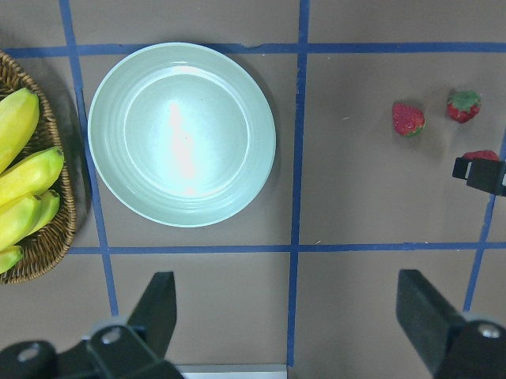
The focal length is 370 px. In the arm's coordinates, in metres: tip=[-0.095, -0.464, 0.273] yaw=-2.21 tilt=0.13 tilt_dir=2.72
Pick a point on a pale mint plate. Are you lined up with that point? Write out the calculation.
Pale mint plate: pixel (182, 132)
Spot straight below the gripper: (267, 145)
Offset right in the image ~ -0.092 m
Offset up in the image ~ 0.015 m
Image right, in the arm's axes = (cos(yaw), sin(yaw)) = (cos(-2.21), sin(-2.21)) = (-0.597, -0.803)
Image up, in the arm's axes = (-sin(yaw), cos(yaw)) = (0.803, -0.597)
Move = offset right * image right + offset up * image up = -0.092 * (-0.597, -0.803) + 0.015 * (0.803, -0.597) = (0.067, 0.065) m
New position = tip + move = (-0.095, -0.464) + (0.067, 0.065) = (-0.028, -0.399) m
Distance to move = sqrt(0.067**2 + 0.065**2) = 0.093 m
Lined up (within 0.02 m)? 0.093 >= 0.02, so no
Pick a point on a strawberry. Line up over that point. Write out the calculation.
Strawberry: pixel (464, 103)
Spot straight below the gripper: (267, 145)
Offset right in the image ~ 0.205 m
Offset up in the image ~ 0.041 m
Image right, in the arm's axes = (cos(yaw), sin(yaw)) = (cos(-2.21), sin(-2.21)) = (-0.597, -0.803)
Image up, in the arm's axes = (-sin(yaw), cos(yaw)) = (0.803, -0.597)
Move = offset right * image right + offset up * image up = 0.205 * (-0.597, -0.803) + 0.041 * (0.803, -0.597) = (-0.089, -0.189) m
New position = tip + move = (-0.095, -0.464) + (-0.089, -0.189) = (-0.184, -0.653) m
Distance to move = sqrt((-0.089)**2 + (-0.189)**2) = 0.209 m
Lined up to begin with (within 0.02 m)? 0.209 >= 0.02, so no
